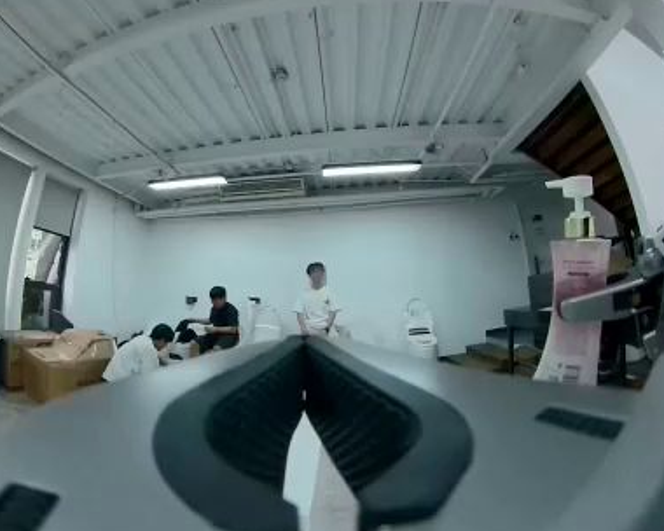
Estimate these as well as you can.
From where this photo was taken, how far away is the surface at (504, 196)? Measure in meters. approximately 4.234 m
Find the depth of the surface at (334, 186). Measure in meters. approximately 4.266 m
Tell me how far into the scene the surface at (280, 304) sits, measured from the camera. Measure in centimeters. approximately 415.5 cm
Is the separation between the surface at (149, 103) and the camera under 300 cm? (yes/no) yes
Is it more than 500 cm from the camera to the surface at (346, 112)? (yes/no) no
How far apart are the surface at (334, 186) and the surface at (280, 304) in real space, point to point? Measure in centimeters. approximately 213.3 cm
